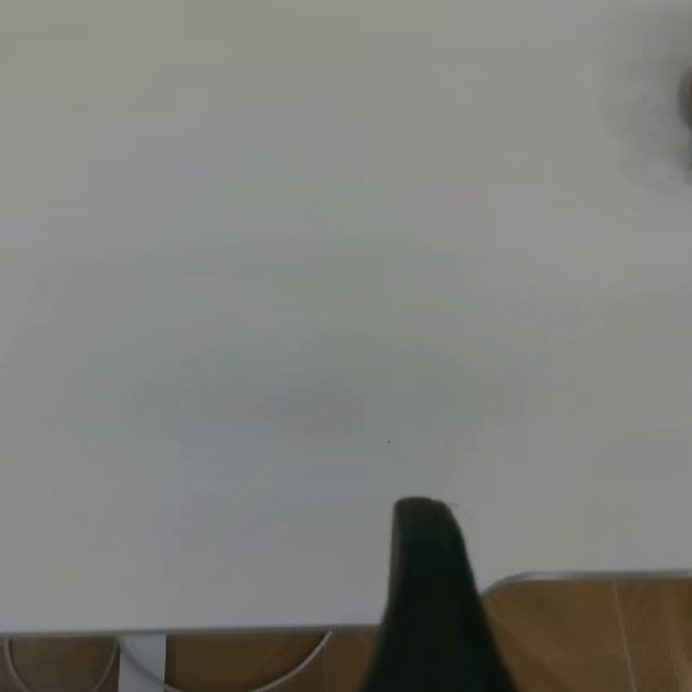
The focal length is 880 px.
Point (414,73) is 0 centimetres above the table.
